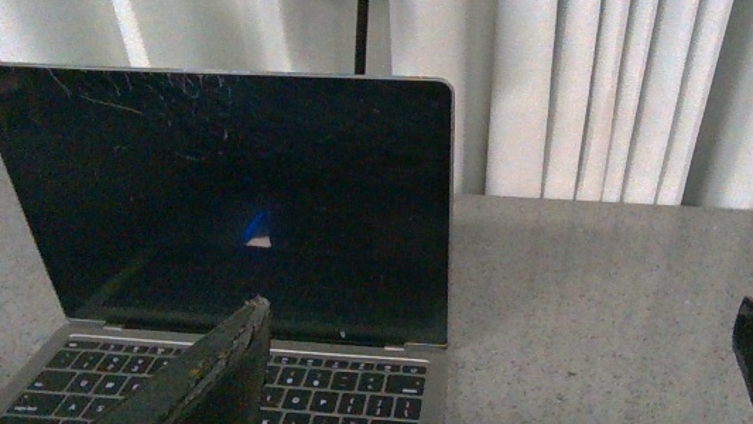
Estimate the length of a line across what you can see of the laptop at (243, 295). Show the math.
Physical size ≈ 30.1 cm
Edge pixels: (55, 290), (446, 301)
Apparent size = √((446 - 55)² + (301 - 290)²) = 391 px
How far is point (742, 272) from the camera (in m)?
0.519
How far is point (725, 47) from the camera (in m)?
0.568
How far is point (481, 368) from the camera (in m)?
0.418
